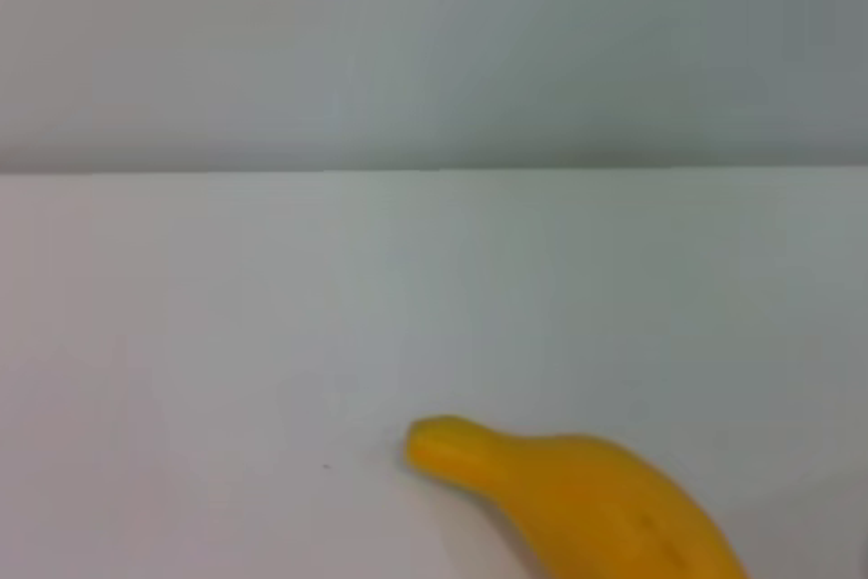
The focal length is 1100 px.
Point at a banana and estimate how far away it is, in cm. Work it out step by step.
Pixel: (621, 538)
Opposite edges: (548, 570), (645, 462)
Size in pixels = sqrt((645 - 548)**2 + (570 - 462)**2) = 145 px
Physical size ~ 3.3 cm
Distance from the camera = focal length * physical size / size in pixels = 1100 * 3.3 / 145 = 25.0 cm
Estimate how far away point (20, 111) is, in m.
0.357
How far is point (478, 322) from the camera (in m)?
0.341
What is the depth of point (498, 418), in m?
0.311
